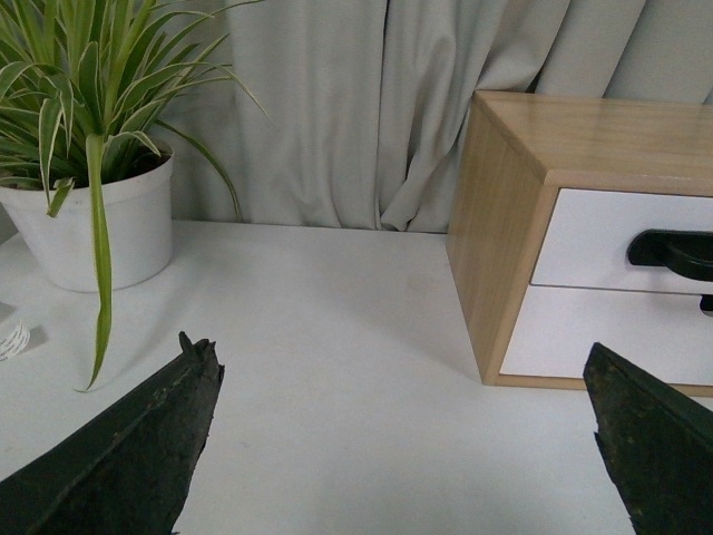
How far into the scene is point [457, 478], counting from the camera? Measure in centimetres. It's about 34 centimetres away.
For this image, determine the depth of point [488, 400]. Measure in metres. Close to 0.40 metres.
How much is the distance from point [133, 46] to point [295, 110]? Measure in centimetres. Just about 20 centimetres.
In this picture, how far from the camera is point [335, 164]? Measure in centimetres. The camera is 60 centimetres from point [335, 164].
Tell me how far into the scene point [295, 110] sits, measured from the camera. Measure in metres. I'd estimate 0.56 metres.
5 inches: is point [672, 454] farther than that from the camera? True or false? False.
